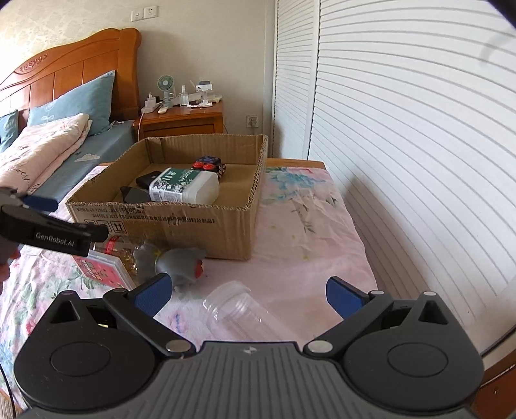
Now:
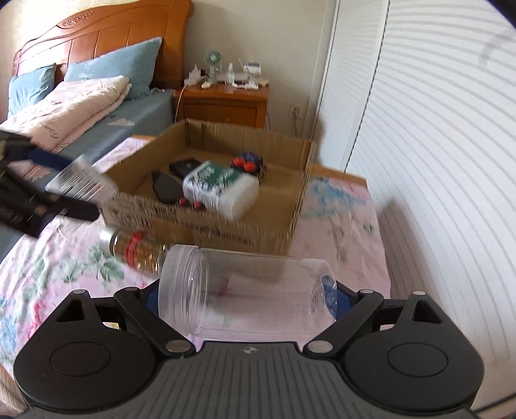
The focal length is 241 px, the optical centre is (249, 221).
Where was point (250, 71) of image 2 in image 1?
[202, 89]
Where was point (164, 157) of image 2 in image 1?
[131, 174]
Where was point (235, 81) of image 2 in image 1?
[190, 101]
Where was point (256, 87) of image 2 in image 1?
[210, 104]
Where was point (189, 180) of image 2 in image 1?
[154, 184]
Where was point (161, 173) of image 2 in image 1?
[129, 188]
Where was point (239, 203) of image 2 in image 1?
[202, 195]
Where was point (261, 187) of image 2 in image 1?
[222, 183]
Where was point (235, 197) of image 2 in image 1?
[197, 190]
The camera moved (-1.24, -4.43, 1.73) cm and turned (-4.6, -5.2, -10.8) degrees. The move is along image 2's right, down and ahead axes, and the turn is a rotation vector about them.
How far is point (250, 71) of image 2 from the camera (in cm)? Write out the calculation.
Match in image 1: (202, 89)
Lens distortion: too large to triangulate
Depth ~ 108.6 cm
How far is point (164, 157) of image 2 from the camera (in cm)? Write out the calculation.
Match in image 1: (131, 174)
Lens distortion: too large to triangulate
Depth ~ 40.0 cm
